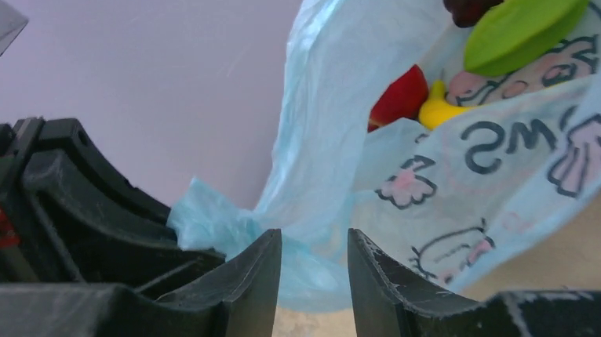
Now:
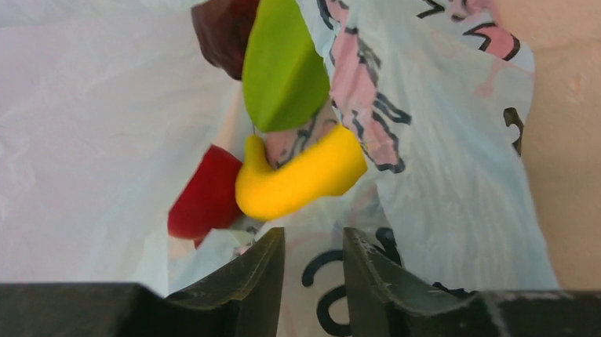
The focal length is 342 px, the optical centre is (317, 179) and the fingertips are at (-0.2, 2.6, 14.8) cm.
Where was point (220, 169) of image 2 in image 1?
[418, 86]
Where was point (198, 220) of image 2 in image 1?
[392, 112]
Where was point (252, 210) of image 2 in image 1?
[426, 123]
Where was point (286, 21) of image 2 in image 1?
out of view
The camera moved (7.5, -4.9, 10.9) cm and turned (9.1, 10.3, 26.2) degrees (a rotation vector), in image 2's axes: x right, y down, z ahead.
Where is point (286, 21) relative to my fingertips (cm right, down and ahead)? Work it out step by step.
Match in image 1: out of view, so can't triangulate
Depth by eye ≈ 18.2 cm
Right of the camera = (x − centre x) × depth / focal length = (286 − 317) × 18.2 / 342 = -1.6 cm
Down from the camera = (y − centre y) × depth / focal length = (21 − 179) × 18.2 / 342 = -8.4 cm
From the fingertips = (right, down, depth) − fingertips = (-1.6, -8.4, 18.2) − (-0.2, 2.6, 14.8) = (-1.4, -11.0, 3.4) cm
Would closing now pinch that exact spot? no
